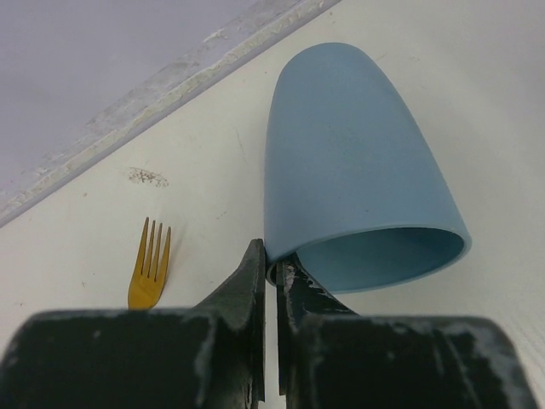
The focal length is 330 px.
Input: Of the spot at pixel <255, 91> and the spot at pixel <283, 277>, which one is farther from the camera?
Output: spot at pixel <255, 91>
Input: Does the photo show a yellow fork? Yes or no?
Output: yes
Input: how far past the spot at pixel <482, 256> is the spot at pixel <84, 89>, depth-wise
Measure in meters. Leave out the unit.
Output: 0.04
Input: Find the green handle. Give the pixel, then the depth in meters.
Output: no green handle visible
